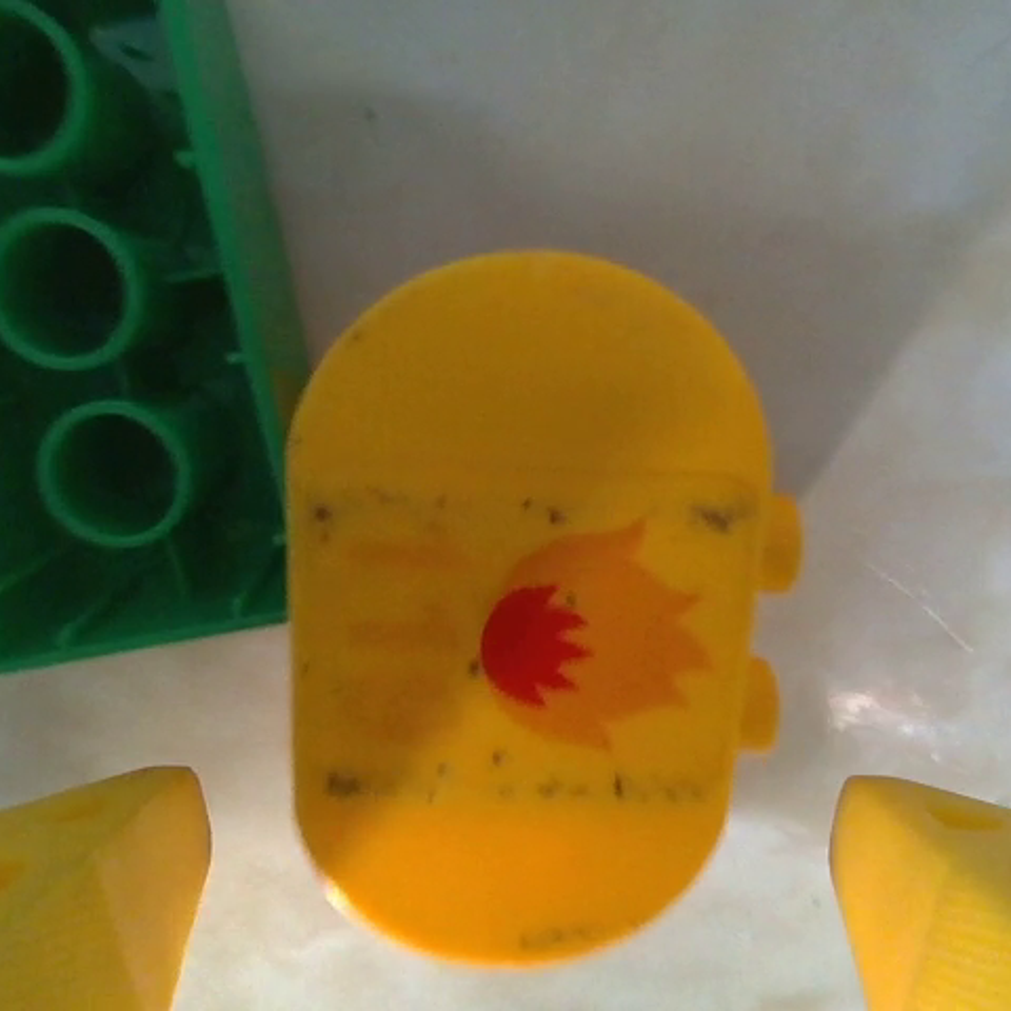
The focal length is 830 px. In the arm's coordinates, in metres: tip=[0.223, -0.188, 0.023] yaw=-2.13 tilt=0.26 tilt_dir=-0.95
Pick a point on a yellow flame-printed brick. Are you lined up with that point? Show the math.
Yellow flame-printed brick: pixel (527, 592)
Going straight down, the gripper lands at: (519, 814)
Error right in the picture: about -0.002 m
Error up in the picture: about 0.033 m
Picture right, in the arm's axes = (cos(yaw), sin(yaw)) = (cos(-2.13), sin(-2.13)) = (-0.531, -0.848)
Picture up, in the arm's axes = (-sin(yaw), cos(yaw)) = (0.848, -0.531)
Move = error right * picture right + error up * picture up = -0.002 * (-0.531, -0.848) + 0.033 * (0.848, -0.531) = (0.029, -0.016) m
Goal = tip + move = (0.223, -0.188) + (0.029, -0.016) = (0.252, -0.204) m
Distance to move = sqrt(0.029^2 + (-0.016)^2) = 0.033 m
Lined up (within 0.02 m)? 0.033 >= 0.02, so no
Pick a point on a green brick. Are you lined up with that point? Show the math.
Green brick: pixel (66, 316)
Going straight down, the gripper lands at: (519, 814)
Error right in the picture: about -0.042 m
Error up in the picture: about 0.055 m
Picture right, in the arm's axes = (cos(yaw), sin(yaw)) = (cos(-2.13), sin(-2.13)) = (-0.531, -0.848)
Picture up, in the arm's axes = (-sin(yaw), cos(yaw)) = (0.848, -0.531)
Move = error right * picture right + error up * picture up = -0.042 * (-0.531, -0.848) + 0.055 * (0.848, -0.531) = (0.069, 0.006) m
Goal = tip + move = (0.223, -0.188) + (0.069, 0.006) = (0.292, -0.182) m
Distance to move = sqrt(0.069^2 + 0.006^2) = 0.069 m
Lined up (within 0.02 m)? 0.069 >= 0.02, so no
